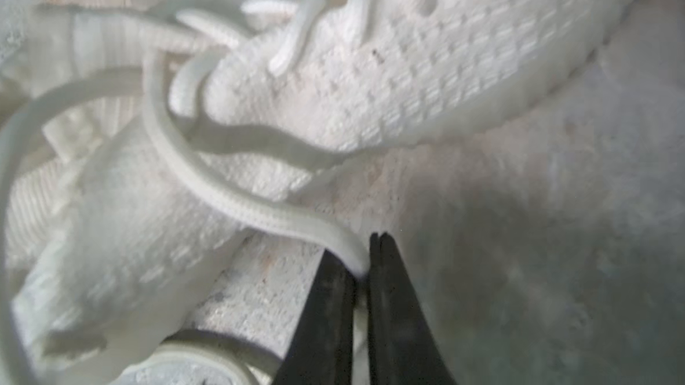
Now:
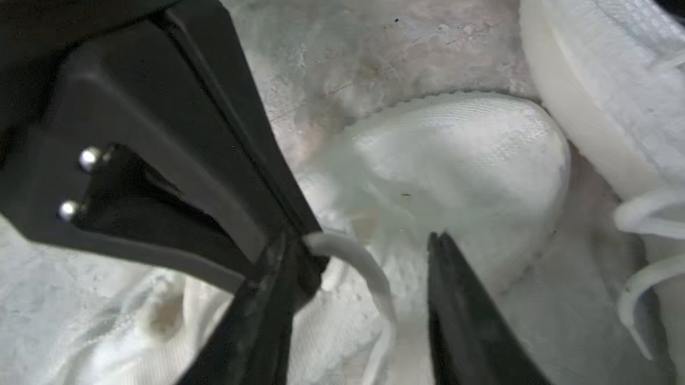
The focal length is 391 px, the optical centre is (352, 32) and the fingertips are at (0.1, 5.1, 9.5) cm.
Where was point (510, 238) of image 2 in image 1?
[573, 1]
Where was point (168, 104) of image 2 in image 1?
out of view
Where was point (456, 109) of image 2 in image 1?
out of view
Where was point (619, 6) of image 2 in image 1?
out of view
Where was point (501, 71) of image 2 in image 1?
out of view
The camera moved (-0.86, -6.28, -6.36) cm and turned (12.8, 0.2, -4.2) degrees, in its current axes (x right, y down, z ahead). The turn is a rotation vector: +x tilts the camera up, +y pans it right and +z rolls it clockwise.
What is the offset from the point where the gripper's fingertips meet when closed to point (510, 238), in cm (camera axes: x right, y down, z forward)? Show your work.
Same point in image 1: (573, 1)
Lens distortion: small, but non-square pixels can throw off triangulation
Depth ≈ 16.9 cm
Right of the camera ≈ 6.8 cm
Down from the camera ≈ 8.3 cm
Offset = (right, down, depth) − fingertips = (6.8, 8.3, 16.9) − (0.1, 5.1, 9.5) = (6.7, 3.2, 7.4) cm
Would closing now pinch that exact spot? no
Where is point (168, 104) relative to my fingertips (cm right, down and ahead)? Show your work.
Same point in image 1: out of view, so can't triangulate
Depth ≈ 9.2 cm
Right of the camera = (x − centre x) × depth / focal length = (168 − 352) × 9.2 / 391 = -4.3 cm
Down from the camera = (y − centre y) × depth / focal length = (104 − 32) × 9.2 / 391 = 1.7 cm
Offset = (right, down, depth) − fingertips = (-4.3, 1.7, 9.2) − (0.1, 5.1, 9.5) = (-4.4, -3.4, -0.3) cm
Would closing now pinch that exact spot? no
